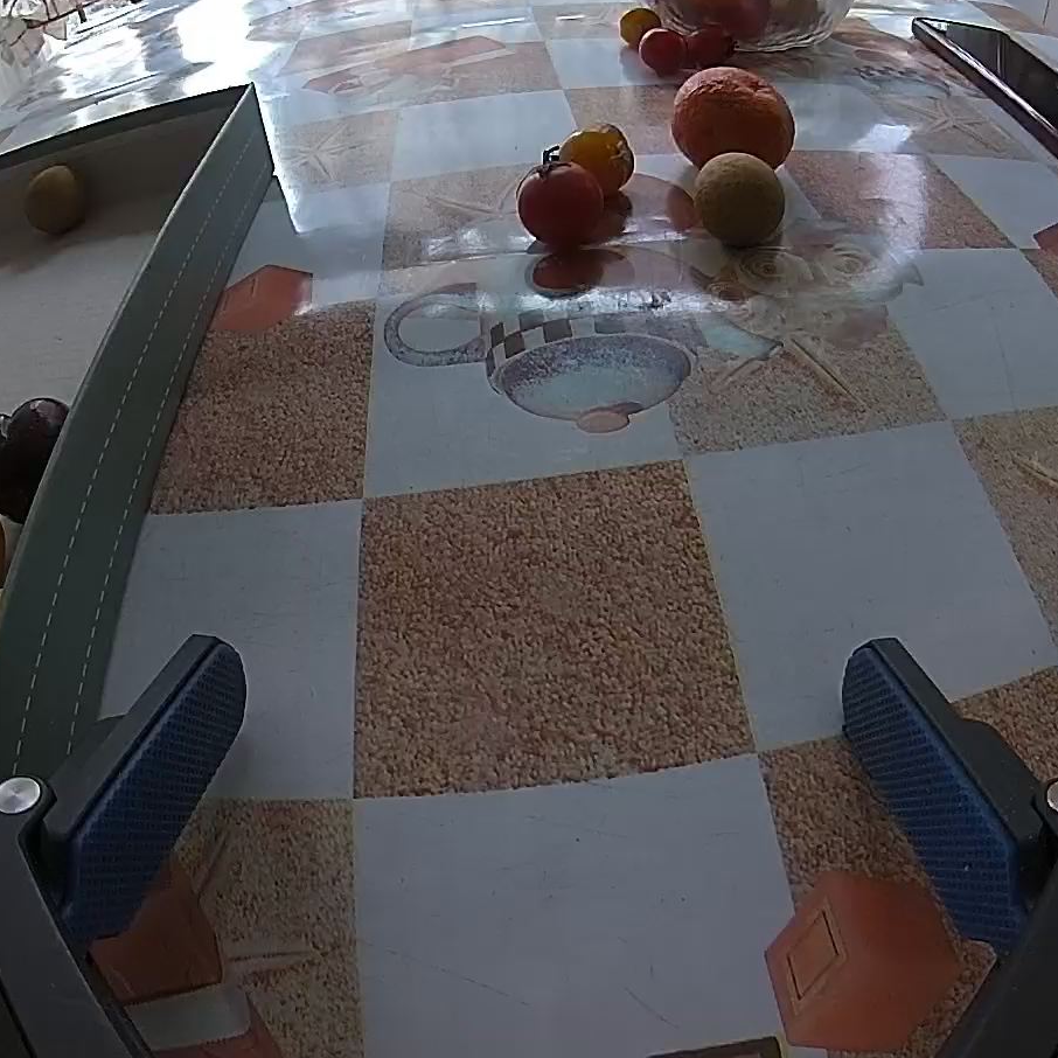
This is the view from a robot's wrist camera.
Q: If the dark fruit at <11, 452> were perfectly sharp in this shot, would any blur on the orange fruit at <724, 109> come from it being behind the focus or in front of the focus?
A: behind the focus
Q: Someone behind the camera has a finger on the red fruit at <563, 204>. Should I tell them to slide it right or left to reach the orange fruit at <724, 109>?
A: right
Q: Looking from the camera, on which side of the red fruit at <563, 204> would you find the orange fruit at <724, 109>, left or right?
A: right
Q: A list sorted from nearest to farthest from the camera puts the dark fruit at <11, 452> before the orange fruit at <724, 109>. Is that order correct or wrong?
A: correct
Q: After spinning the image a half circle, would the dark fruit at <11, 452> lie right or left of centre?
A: right
